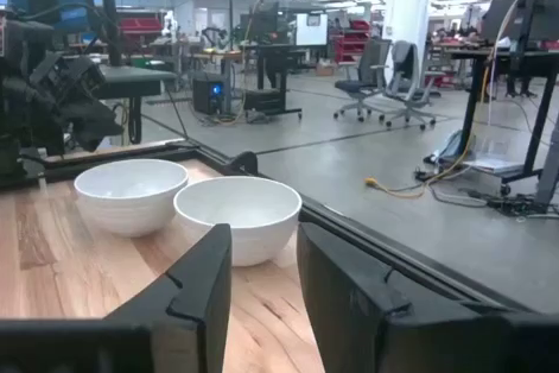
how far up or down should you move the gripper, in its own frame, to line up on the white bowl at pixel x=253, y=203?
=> down: 166 millimeters
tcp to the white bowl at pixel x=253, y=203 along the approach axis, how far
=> 370 millimeters
